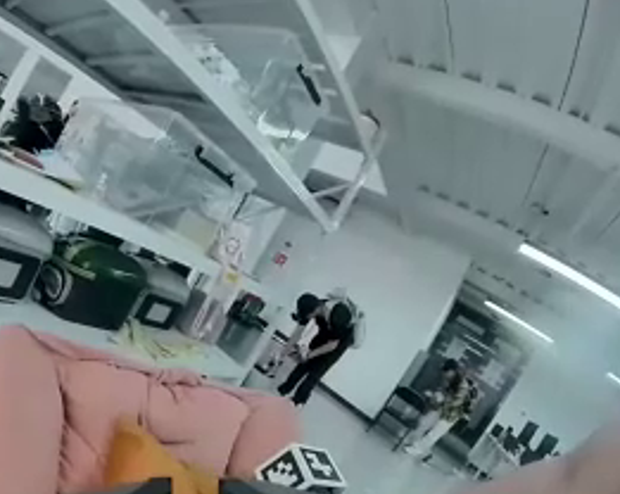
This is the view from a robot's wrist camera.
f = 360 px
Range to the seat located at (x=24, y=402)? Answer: From the viewpoint of this photo, the seat located at (x=24, y=402) is 29.9 centimeters away.
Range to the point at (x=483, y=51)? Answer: From the viewpoint of this photo, the point at (x=483, y=51) is 217.5 centimeters away.
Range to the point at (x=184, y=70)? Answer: From the viewpoint of this photo, the point at (x=184, y=70) is 79.7 centimeters away.
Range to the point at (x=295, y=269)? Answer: From the viewpoint of this photo, the point at (x=295, y=269) is 184.5 centimeters away.
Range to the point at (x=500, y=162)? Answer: From the viewpoint of this photo, the point at (x=500, y=162) is 312.7 centimeters away.
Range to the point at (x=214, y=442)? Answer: From the viewpoint of this photo, the point at (x=214, y=442) is 56.4 centimeters away.
